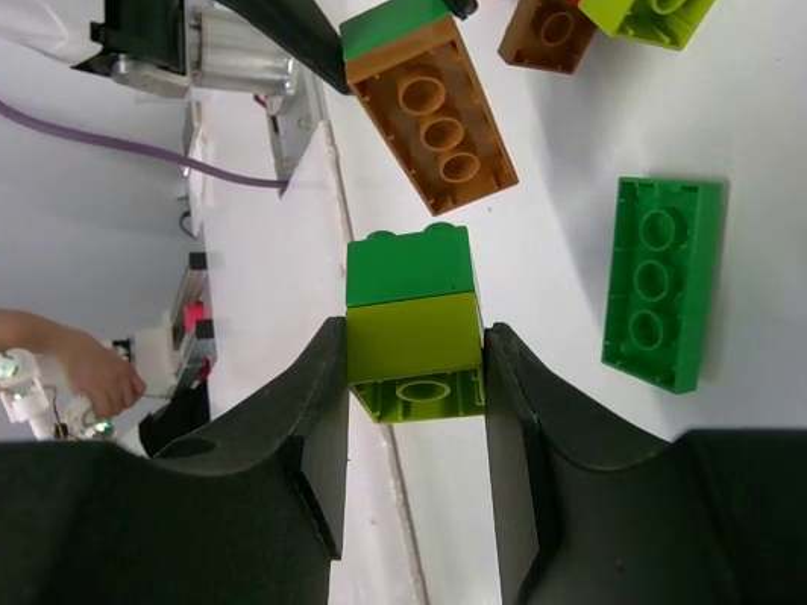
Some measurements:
If a detector's box for the long green brick near (370, 29) landed squarely on the green tile near (668, 219), is the box displaced to the right or left of where it belongs?

right

If a hand at the photo's centre reaches for the green tile near (668, 219), does it go left or right?

right

